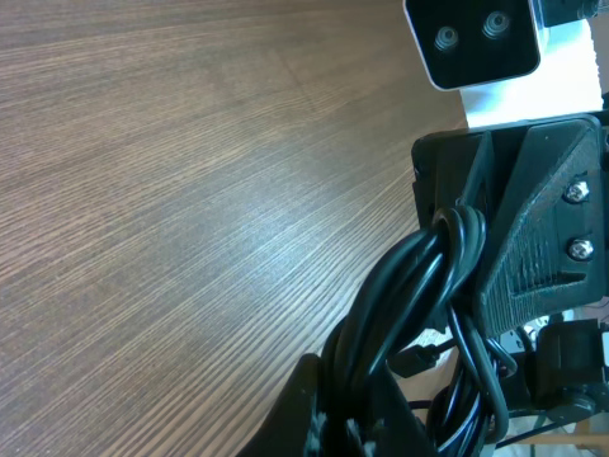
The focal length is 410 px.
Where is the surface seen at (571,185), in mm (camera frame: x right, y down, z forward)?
(85, -14, 123)

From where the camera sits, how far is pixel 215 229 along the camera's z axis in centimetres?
37.2

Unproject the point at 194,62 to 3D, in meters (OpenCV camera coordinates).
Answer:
(-0.109, -0.167, 0.426)

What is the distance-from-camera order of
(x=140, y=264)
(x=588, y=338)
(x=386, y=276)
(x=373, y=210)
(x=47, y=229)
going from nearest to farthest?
(x=386, y=276), (x=47, y=229), (x=140, y=264), (x=588, y=338), (x=373, y=210)

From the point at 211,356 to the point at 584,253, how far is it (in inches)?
10.91

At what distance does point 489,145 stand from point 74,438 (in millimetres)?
292

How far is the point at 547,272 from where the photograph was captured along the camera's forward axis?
12.4 centimetres

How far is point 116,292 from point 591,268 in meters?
0.30

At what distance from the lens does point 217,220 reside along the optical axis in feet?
1.24

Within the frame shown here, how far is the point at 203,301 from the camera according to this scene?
13.52 inches

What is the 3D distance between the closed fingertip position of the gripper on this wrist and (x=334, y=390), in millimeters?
14

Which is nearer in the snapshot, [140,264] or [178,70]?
[140,264]

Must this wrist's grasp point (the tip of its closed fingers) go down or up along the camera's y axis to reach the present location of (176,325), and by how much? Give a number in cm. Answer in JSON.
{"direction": "down", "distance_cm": 4.0}

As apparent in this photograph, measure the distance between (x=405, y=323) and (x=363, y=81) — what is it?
1.790 ft

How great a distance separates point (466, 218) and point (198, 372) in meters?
0.28

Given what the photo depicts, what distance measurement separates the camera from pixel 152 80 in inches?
15.41

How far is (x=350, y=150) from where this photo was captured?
513mm

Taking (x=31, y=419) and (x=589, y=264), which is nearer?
(x=589, y=264)

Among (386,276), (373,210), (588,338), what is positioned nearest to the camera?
(386,276)

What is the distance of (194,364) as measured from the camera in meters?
0.32

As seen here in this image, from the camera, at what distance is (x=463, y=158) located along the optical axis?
0.461 feet

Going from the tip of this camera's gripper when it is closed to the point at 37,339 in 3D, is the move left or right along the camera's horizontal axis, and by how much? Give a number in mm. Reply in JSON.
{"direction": "left", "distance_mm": 177}

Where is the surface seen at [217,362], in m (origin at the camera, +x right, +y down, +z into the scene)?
(-0.068, 0.106, 0.332)

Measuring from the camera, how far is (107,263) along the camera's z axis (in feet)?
1.03

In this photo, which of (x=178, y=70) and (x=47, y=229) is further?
(x=178, y=70)

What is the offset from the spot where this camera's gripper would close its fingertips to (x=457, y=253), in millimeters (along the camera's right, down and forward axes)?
(28, -28, 0)

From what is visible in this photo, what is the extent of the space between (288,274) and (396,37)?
1.625ft
